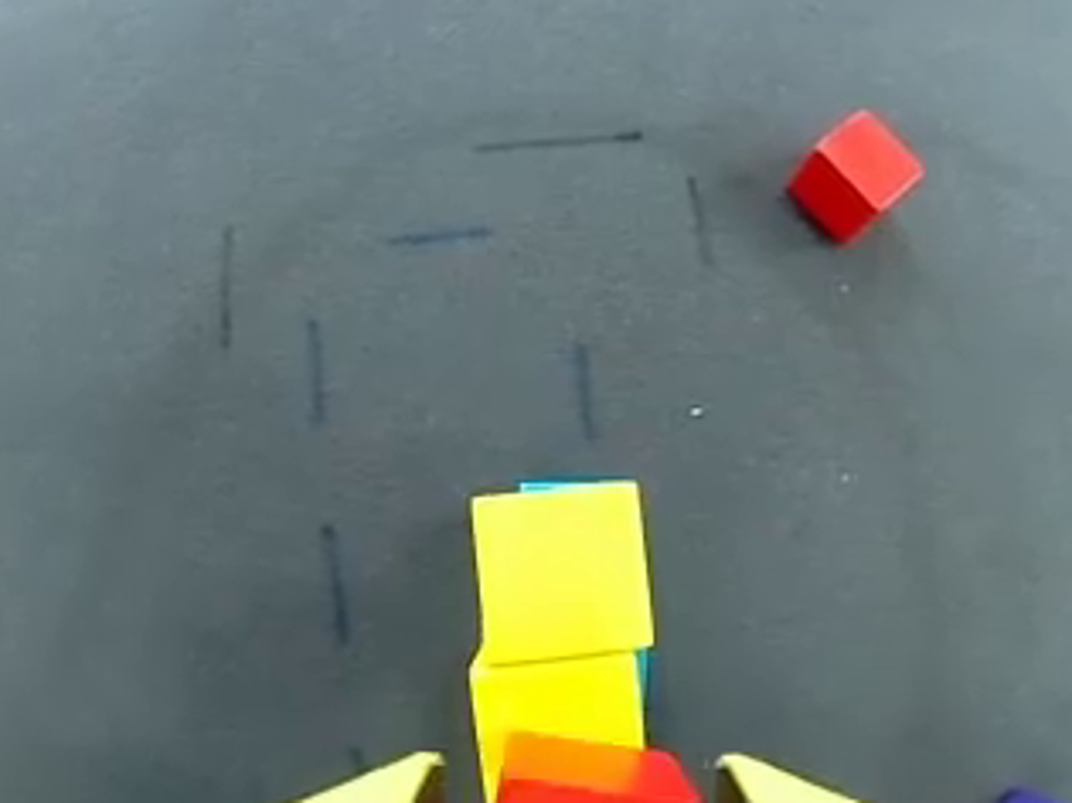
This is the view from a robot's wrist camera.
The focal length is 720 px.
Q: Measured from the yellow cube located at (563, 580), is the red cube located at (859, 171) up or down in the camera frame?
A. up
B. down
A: A. up
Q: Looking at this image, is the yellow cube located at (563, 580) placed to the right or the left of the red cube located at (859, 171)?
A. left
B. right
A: A. left
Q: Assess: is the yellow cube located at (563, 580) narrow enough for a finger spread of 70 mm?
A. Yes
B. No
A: A. Yes
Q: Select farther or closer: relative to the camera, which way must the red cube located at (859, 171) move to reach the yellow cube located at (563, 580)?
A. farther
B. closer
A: B. closer
